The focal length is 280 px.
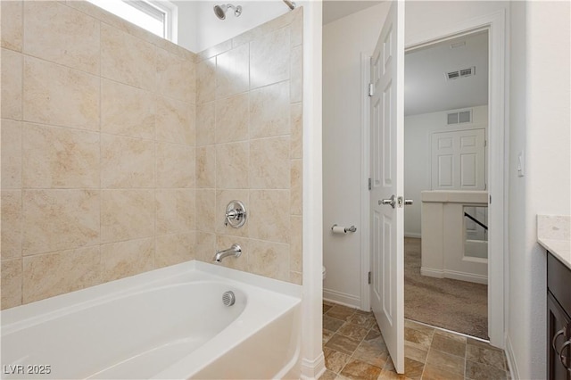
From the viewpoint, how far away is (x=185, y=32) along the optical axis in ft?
6.30

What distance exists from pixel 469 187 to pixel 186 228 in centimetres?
510

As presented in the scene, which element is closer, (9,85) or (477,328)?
(9,85)

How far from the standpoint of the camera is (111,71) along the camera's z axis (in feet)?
4.88

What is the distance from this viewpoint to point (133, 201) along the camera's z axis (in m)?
1.60

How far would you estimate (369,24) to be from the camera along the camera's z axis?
87.4 inches

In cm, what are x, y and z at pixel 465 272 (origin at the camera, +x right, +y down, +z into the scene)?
(191, 88, 293)

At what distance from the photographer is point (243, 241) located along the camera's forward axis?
1715 millimetres

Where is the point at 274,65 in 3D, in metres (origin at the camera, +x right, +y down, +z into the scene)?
(-0.06, -0.72, 1.58)

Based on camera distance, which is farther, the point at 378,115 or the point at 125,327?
the point at 378,115

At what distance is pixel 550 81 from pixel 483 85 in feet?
11.4

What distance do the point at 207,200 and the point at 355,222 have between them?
1.19m

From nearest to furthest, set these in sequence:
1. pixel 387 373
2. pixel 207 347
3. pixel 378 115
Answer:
pixel 207 347, pixel 387 373, pixel 378 115

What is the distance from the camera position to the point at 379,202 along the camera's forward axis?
1.75 m

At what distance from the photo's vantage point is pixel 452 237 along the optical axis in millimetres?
2994

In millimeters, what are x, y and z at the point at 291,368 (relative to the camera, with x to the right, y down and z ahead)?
(29, 902, 1387)

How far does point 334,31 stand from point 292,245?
6.38 ft

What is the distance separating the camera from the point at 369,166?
2.18 m

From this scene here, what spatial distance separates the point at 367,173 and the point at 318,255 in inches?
38.5

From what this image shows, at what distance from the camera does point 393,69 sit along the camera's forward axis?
150cm

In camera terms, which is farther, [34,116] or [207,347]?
[34,116]

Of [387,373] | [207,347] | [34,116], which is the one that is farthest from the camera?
[387,373]

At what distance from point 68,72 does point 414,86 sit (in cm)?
410
